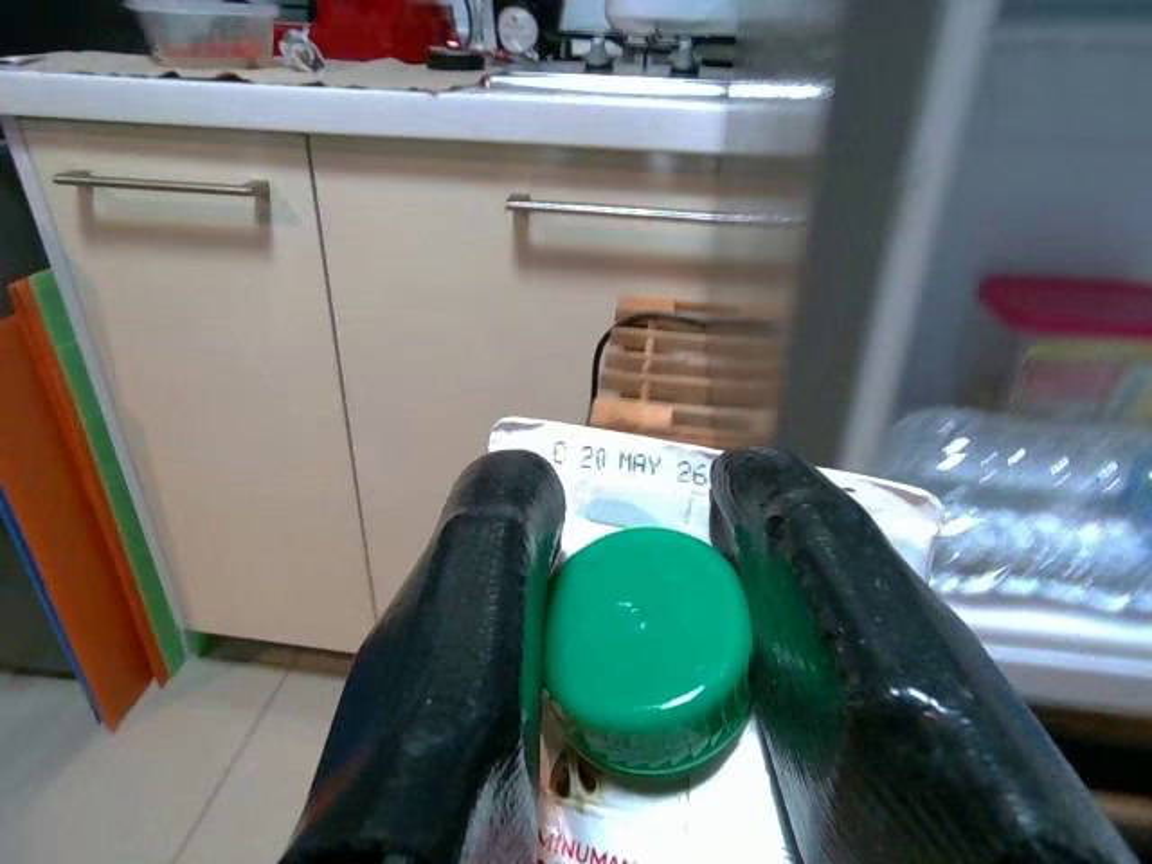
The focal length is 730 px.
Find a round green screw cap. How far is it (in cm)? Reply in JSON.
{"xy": [650, 625], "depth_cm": 8.1}
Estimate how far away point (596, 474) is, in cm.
11.4
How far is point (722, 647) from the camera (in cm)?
7.8
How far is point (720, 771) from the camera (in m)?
0.085
